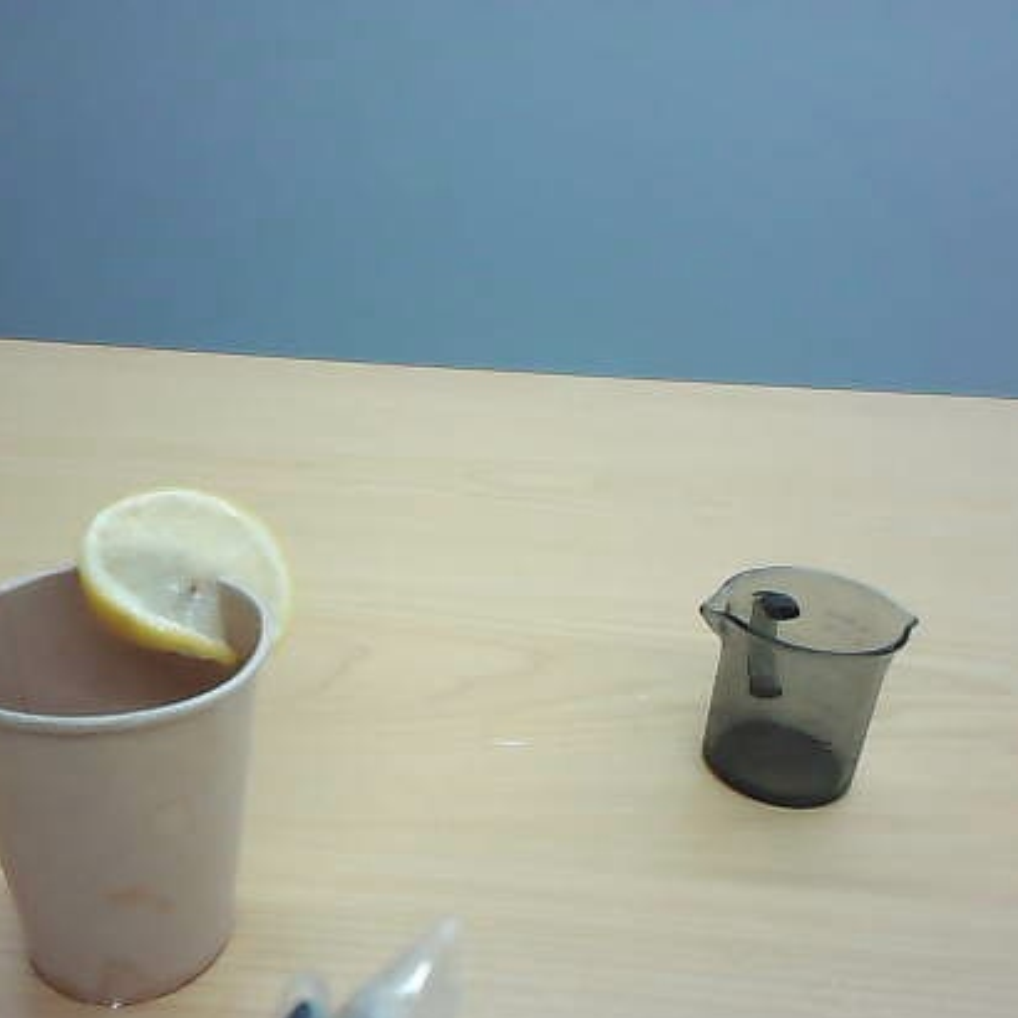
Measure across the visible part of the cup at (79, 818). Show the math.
Actual size ≈ 9.1 cm
Edges: (61, 992), (101, 626)
Apparent size = sqrt((101 - 61)^2 + (992 - 626)^2) = 368 px
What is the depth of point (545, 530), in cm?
54.1
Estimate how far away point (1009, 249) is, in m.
0.708
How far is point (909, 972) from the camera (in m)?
0.307
